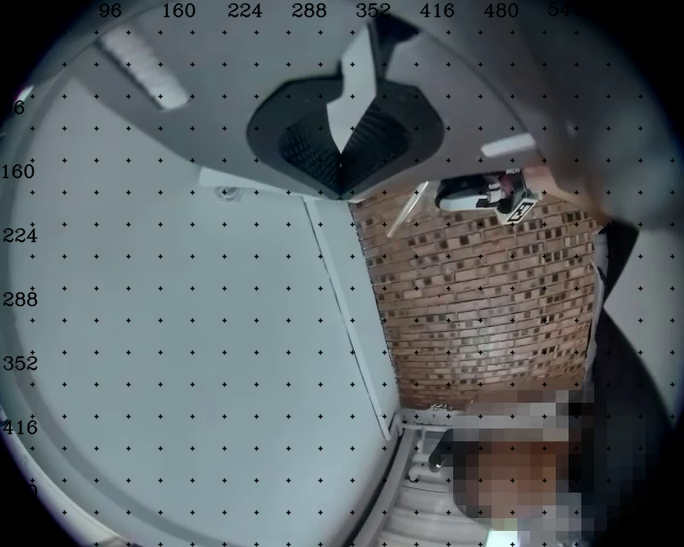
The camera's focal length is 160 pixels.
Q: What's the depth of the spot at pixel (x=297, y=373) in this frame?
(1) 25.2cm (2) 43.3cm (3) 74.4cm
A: 2
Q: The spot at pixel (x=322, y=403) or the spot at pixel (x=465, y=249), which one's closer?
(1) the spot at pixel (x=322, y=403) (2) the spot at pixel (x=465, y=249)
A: 1
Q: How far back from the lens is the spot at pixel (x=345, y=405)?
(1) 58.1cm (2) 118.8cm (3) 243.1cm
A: 1
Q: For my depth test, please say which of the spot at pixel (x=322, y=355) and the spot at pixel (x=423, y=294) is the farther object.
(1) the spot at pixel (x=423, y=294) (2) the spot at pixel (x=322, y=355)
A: 1
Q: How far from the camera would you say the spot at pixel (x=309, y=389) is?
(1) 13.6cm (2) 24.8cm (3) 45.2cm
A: 3
